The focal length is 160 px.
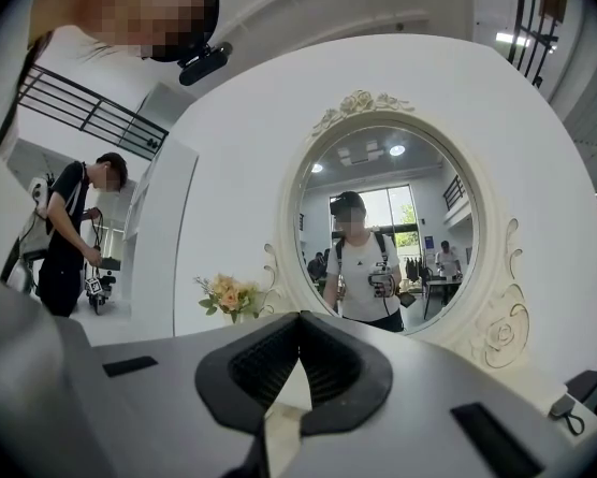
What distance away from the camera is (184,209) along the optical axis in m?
0.896

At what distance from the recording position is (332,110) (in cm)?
39.8

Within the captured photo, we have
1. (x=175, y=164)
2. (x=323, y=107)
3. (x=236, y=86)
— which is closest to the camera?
(x=323, y=107)

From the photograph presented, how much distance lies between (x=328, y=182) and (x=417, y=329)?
1.422ft

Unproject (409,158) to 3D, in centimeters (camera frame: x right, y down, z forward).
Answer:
(29.4, -21.1, 35.1)

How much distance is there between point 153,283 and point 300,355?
100.8 cm

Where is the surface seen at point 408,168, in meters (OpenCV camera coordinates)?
(0.287, -0.183, 0.352)

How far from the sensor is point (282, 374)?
8.5 centimetres

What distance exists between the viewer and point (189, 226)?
31.77 inches

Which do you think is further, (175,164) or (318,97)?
(175,164)

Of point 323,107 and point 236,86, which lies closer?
point 323,107

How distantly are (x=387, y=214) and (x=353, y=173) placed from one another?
0.150 m

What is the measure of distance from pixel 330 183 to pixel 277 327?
0.431m

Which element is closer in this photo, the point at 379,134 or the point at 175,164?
the point at 379,134

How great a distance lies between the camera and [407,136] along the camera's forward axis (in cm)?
35.0

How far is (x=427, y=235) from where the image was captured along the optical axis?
312 millimetres

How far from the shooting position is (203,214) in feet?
2.426

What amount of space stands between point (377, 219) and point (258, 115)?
2.532ft

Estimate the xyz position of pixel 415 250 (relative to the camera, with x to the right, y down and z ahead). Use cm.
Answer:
(26.3, 2.9, 32.1)

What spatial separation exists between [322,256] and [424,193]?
0.987ft

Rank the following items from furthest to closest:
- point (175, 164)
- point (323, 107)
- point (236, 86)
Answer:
1. point (236, 86)
2. point (175, 164)
3. point (323, 107)

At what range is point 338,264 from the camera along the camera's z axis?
1.286 feet

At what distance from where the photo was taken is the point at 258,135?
640 millimetres
